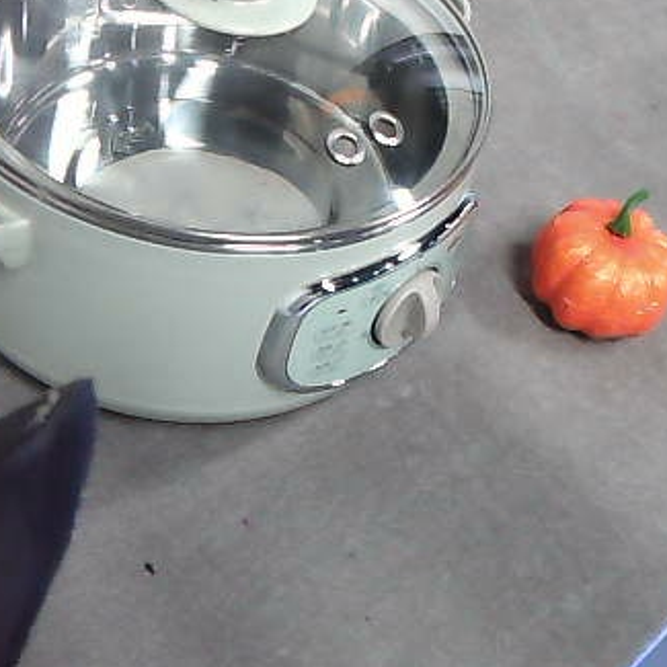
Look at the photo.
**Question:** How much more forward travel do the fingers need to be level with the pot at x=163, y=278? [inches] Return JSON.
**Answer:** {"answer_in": 7.6}

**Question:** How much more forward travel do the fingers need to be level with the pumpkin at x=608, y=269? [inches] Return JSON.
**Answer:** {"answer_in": 13.5}

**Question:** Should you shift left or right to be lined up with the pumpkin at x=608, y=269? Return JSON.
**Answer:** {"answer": "right"}

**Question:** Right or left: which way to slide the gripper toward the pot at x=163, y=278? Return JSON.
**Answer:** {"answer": "left"}

